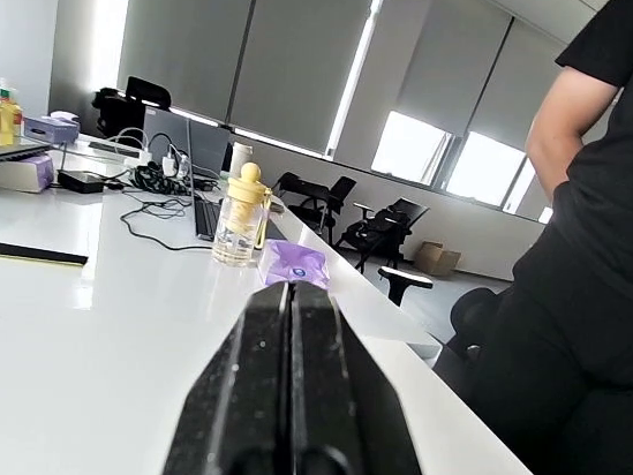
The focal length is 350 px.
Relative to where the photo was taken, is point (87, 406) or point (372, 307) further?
point (372, 307)

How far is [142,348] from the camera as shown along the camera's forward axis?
34.6 cm

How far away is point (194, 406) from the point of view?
5.7cm

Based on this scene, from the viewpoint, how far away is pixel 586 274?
18.79 inches

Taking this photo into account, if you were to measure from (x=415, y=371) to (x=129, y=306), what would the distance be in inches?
15.12

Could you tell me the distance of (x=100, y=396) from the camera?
274 mm

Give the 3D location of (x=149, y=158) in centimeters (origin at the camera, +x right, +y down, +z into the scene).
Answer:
(-60.5, -28.3, 127.5)

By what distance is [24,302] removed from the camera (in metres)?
0.359

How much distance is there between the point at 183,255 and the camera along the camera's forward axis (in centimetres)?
61.9

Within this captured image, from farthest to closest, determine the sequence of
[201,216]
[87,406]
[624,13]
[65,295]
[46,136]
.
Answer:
1. [46,136]
2. [201,216]
3. [624,13]
4. [65,295]
5. [87,406]

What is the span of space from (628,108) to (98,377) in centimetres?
70.0

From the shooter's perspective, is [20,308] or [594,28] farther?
[594,28]

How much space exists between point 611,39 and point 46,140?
60.78 inches

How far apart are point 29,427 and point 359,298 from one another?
0.527m

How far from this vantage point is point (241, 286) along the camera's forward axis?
0.565 m

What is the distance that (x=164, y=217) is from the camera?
31.71 inches

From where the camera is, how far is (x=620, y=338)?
1.429ft

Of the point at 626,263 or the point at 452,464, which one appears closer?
the point at 452,464

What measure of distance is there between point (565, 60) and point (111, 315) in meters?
0.764

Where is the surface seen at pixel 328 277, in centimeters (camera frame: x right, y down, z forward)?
(2.0, 7.4, 63.7)

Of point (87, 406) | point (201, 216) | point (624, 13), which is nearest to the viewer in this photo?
point (87, 406)

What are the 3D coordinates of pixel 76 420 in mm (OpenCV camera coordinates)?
(-180, 137, 244)

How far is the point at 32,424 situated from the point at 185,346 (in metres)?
0.152
